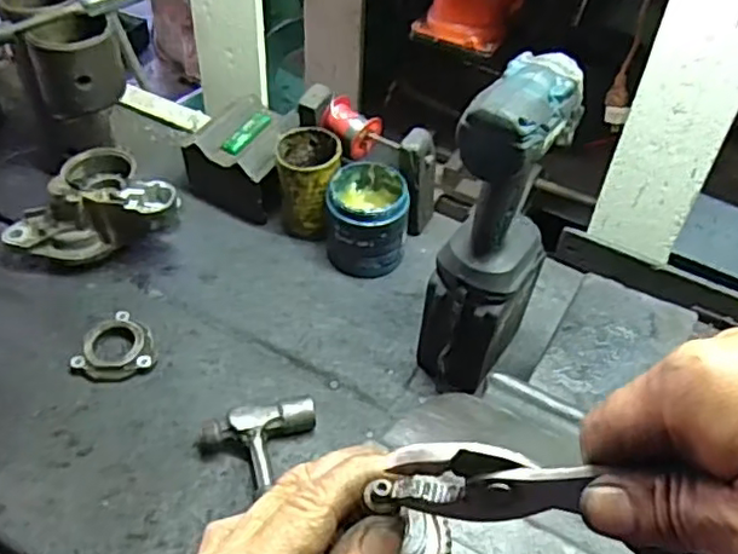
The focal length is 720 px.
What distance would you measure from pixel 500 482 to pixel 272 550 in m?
0.084

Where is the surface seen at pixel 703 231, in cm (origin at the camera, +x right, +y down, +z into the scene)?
(71.6, -9.7, 153.9)

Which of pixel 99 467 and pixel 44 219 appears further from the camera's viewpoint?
pixel 44 219

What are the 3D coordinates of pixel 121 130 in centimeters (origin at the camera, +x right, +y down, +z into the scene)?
(-34.7, -20.6, 100.8)

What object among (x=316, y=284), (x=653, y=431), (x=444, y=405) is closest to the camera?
(x=653, y=431)

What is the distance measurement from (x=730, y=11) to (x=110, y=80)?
64.6cm

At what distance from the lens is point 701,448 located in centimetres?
19.6

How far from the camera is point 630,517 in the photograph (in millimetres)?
219

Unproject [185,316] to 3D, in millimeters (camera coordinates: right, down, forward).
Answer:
(-202, 44, 793)

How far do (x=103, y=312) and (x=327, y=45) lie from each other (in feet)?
2.626

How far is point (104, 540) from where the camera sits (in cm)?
61.7

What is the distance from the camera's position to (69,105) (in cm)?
79.4

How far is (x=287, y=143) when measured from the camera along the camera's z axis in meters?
0.844

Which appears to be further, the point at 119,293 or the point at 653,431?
the point at 119,293

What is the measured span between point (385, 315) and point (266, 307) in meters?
0.132

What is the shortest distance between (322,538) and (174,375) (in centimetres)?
51.0

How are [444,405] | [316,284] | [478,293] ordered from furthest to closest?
[316,284] → [478,293] → [444,405]

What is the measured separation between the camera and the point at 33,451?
2.234 ft

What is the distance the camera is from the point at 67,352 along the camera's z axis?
750mm

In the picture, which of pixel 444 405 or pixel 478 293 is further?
pixel 478 293

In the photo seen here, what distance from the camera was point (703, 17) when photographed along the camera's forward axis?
2.392 ft

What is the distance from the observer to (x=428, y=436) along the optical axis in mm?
402

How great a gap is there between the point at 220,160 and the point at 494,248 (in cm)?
38.5
